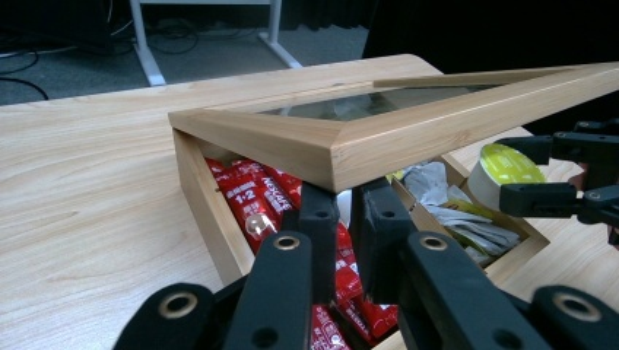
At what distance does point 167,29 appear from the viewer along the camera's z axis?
191.2cm

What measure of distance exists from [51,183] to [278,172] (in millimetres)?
215

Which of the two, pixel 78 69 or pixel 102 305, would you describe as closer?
pixel 102 305

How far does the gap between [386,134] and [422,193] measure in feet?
0.65

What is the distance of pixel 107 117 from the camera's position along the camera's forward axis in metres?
0.36

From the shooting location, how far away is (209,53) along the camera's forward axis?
181.7 centimetres

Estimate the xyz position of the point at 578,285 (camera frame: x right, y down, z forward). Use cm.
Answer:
(27.7, 11.3, 32.4)

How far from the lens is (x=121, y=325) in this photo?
22.1 cm

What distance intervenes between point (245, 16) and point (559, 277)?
7.449ft

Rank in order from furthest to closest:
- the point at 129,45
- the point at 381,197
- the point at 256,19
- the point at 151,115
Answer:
the point at 256,19
the point at 129,45
the point at 151,115
the point at 381,197

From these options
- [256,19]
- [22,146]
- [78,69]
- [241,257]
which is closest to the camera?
[241,257]

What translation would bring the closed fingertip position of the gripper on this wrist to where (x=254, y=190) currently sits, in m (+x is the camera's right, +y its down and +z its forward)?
(-0.048, 0.003, 0.111)

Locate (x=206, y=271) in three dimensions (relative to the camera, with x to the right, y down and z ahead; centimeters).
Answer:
(-8.4, 7.9, 25.9)

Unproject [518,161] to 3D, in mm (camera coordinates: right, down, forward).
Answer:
(156, -11, 235)

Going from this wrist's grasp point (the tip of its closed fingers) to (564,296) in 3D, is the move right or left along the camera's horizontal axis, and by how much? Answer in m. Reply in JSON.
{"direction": "right", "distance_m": 0.035}

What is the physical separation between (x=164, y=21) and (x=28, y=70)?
805 millimetres

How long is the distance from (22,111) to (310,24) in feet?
7.62

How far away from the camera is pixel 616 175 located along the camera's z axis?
0.23 meters

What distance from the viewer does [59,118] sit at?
343 millimetres

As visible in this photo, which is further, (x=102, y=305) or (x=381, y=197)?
(x=102, y=305)

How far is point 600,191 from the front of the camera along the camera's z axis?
0.622 feet

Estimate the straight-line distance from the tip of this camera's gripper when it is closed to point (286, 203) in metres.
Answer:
0.12

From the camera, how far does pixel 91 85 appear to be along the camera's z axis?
4.674ft

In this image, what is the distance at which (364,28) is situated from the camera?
2572 mm

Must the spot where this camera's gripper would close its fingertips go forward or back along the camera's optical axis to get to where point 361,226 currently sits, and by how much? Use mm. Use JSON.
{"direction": "back", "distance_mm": 23}

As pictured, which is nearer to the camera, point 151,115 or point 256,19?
point 151,115

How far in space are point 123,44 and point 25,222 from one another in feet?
5.92
